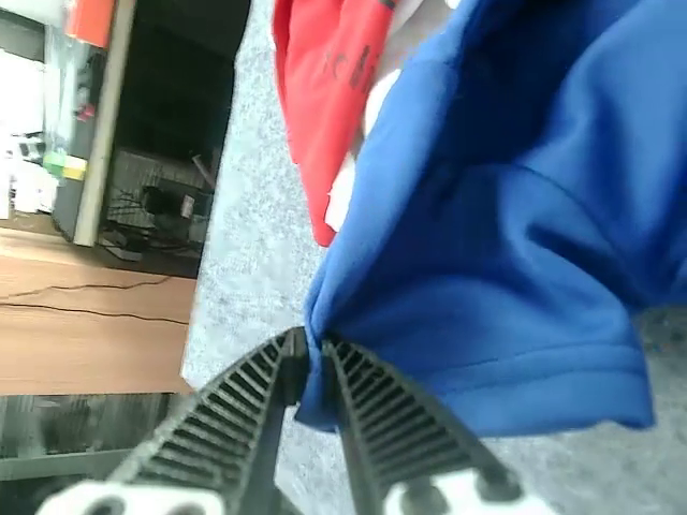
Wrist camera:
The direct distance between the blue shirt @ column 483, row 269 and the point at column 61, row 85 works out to 127.1 cm.
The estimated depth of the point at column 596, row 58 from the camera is 13.4 cm.
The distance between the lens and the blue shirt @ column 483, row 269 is 14.0 cm.
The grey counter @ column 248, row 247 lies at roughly 35.6 cm from the camera.
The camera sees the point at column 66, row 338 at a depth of 120.9 cm.
